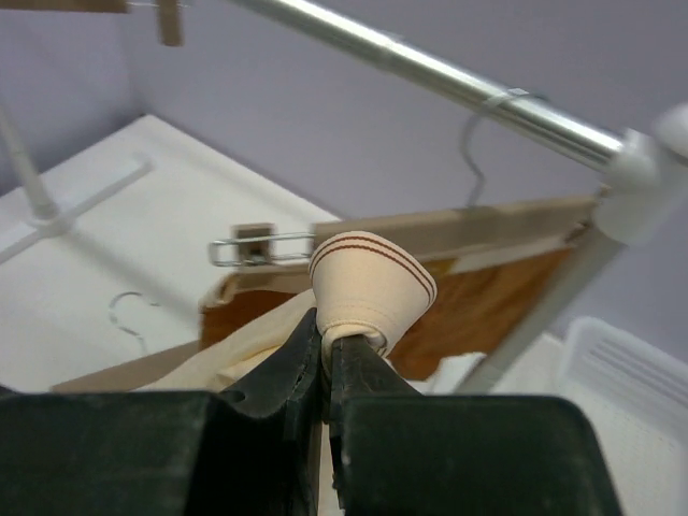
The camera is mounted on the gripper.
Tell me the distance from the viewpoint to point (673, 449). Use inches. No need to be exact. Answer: Approx. 23 in.
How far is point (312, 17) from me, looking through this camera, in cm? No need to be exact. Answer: Approx. 24 cm.
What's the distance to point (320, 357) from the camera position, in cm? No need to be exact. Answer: Approx. 10 cm.
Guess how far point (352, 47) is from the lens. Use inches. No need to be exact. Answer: Approx. 9 in.
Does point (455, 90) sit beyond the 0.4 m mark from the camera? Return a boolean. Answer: False
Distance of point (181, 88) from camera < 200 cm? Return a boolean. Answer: True
